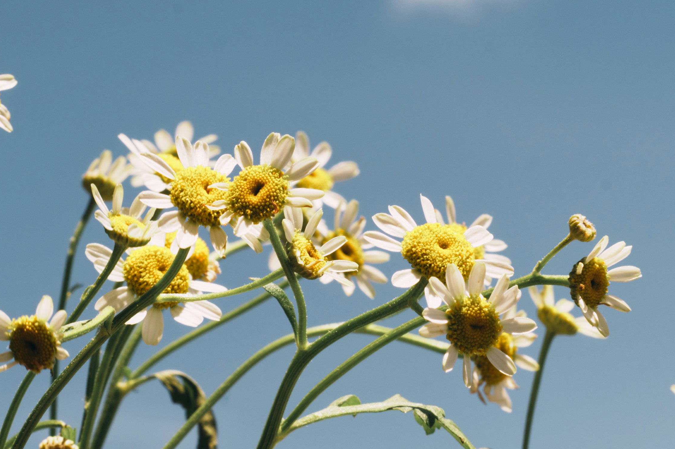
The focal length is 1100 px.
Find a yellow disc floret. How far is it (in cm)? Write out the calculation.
Pixel: (439, 249)
Edge pixels: (402, 245), (481, 255)
Span in the image = sqrt((481 - 402)**2 + (255 - 245)**2) = 80 px
True span ~ 1.0 cm
Distance = focal length * true span / span in the image = 1100 * 1.0 / 80 = 13.8 cm
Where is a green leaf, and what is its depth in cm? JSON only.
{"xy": [401, 404], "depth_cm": 13.6}
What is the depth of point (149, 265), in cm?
14.0
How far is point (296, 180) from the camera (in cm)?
13.3
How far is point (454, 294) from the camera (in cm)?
13.2
